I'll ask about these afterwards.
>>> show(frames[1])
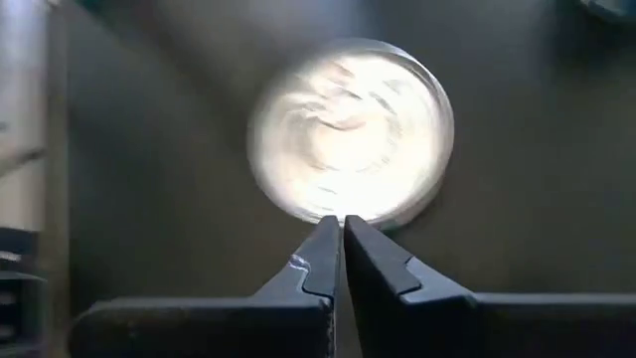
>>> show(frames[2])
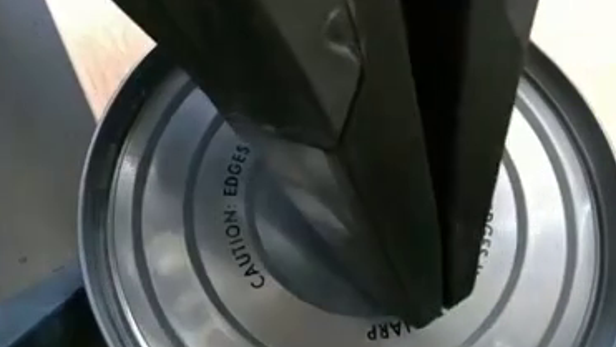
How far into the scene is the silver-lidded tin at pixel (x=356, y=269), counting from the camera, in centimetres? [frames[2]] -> The depth is 7.4 cm.
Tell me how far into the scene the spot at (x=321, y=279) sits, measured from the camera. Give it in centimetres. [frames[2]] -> It's roughly 7.8 cm from the lens.
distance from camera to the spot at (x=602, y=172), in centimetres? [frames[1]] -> Approximately 13.2 cm.
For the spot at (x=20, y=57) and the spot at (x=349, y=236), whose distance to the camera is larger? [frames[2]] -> The spot at (x=20, y=57) sits farther back.
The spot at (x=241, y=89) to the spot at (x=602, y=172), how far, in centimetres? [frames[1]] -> I get 19.0 cm.
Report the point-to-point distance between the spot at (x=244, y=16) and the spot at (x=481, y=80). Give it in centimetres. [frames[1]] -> 16.1 cm or so.
